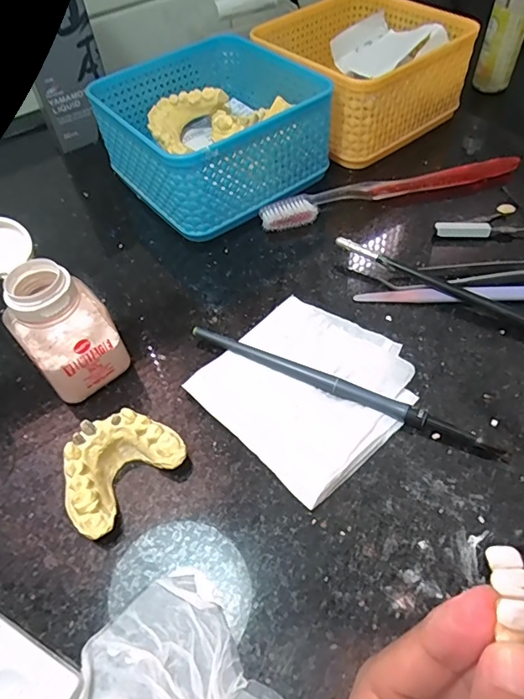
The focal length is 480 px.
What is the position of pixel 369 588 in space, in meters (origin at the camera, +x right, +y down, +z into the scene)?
(0.043, 0.096, 0.191)

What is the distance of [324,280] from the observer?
29.3 cm

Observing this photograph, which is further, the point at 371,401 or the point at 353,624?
the point at 371,401

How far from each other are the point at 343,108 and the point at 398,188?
0.067 m

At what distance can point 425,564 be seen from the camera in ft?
0.639

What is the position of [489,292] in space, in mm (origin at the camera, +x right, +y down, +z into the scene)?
(131, -32, 273)

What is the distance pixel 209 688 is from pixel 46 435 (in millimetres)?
137

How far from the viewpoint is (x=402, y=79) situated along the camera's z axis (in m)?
0.323

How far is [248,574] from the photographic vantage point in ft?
0.646

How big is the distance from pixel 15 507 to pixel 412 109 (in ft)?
1.182

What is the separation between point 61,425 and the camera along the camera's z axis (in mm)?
243

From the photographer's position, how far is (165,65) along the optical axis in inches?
13.99

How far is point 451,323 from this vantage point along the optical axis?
26.8cm

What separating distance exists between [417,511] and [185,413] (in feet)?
0.391

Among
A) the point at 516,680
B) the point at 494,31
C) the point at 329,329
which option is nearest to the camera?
the point at 516,680

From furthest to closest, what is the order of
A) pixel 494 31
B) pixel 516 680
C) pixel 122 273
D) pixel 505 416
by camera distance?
pixel 494 31 > pixel 122 273 > pixel 505 416 > pixel 516 680

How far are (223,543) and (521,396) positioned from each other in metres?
0.161

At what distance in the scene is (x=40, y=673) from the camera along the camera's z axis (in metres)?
0.171

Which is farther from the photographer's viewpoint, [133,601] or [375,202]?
[375,202]

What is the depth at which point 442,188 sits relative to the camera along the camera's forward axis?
0.335 m

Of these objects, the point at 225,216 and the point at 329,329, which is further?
the point at 225,216

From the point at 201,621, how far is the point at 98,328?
0.142 meters

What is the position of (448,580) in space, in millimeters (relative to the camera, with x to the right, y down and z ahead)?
(74, 92, 191)
